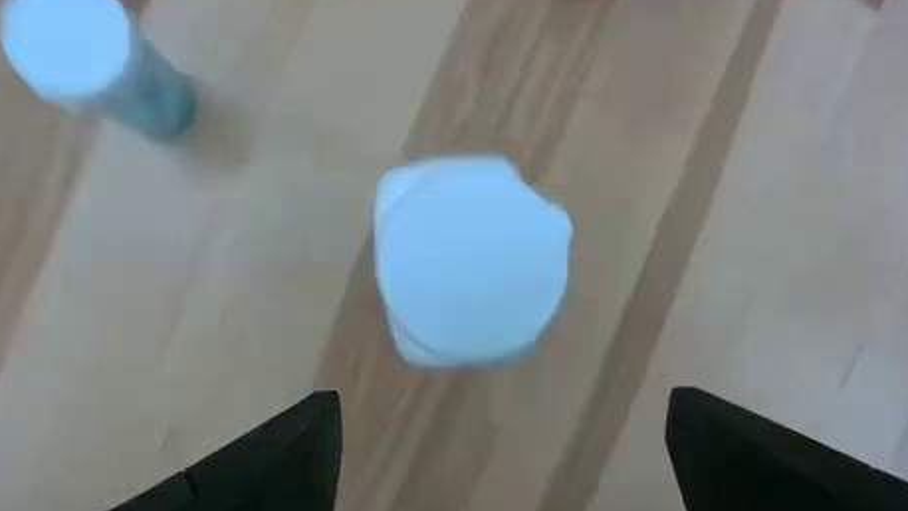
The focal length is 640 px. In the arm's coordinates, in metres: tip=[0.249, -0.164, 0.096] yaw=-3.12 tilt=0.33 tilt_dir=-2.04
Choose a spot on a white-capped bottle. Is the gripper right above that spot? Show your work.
White-capped bottle: at (470, 260)
Spot straight below the gripper: (427, 346)
Error right in the picture ~ -0.001 m
Error up in the picture ~ 0.027 m
Picture right, in the arm's axes = (cos(yaw), sin(yaw)) = (cos(-3.12), sin(-3.12)) = (-1.000, -0.022)
Picture up, in the arm's axes = (-sin(yaw), cos(yaw)) = (0.022, -1.000)
Move = error right * picture right + error up * picture up = -0.001 * (-1.000, -0.022) + 0.027 * (0.022, -1.000) = (0.002, -0.027) m
Target = tip + move = (0.249, -0.164) + (0.002, -0.027) = (0.251, -0.191) m
Distance to move = sqrt(0.002**2 + (-0.027)**2) = 0.027 m
Lined up (within 0.02 m)? 0.027 >= 0.02, so no
